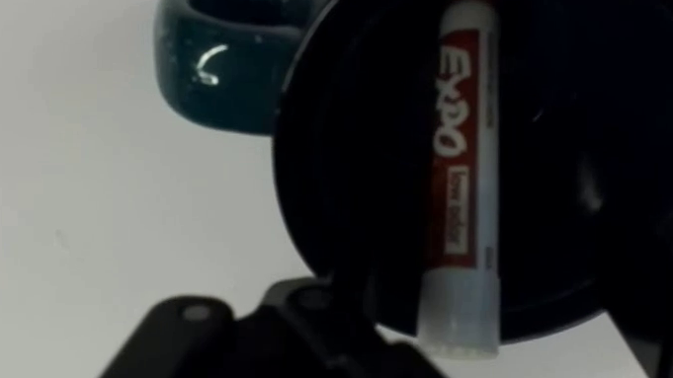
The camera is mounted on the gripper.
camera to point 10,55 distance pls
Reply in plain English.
I'd say 22.9 cm.
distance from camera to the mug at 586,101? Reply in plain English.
The depth is 19.5 cm.
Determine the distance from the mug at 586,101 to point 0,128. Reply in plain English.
Close to 18.3 cm.
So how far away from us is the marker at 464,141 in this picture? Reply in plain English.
Around 16.9 cm.
